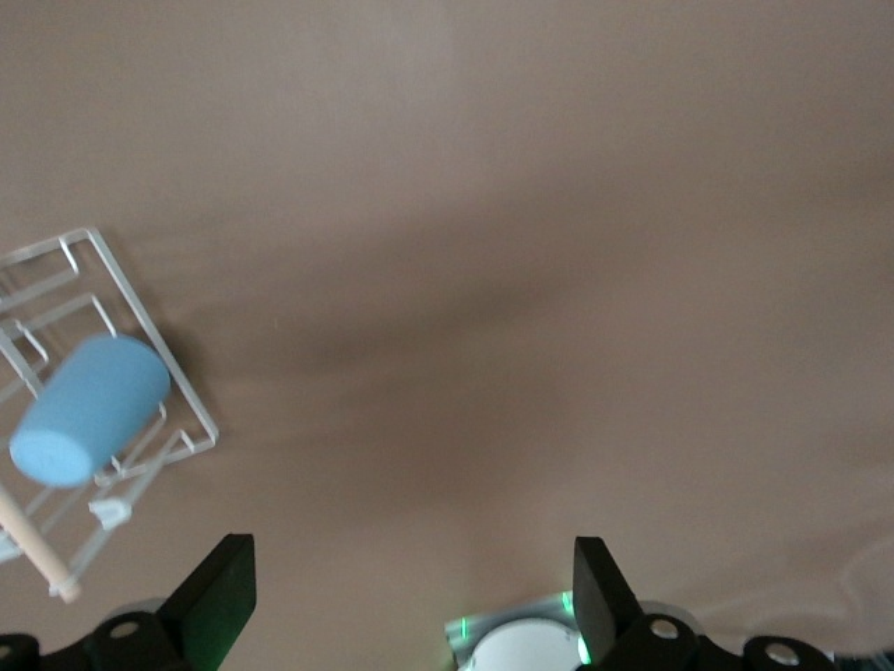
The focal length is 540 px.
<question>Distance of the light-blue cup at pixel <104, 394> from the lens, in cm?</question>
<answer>About 41.8 cm from the camera.</answer>
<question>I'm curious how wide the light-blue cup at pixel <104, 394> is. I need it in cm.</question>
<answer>7.4 cm</answer>
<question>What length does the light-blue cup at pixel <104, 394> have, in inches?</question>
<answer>Around 5.4 in, longest side.</answer>
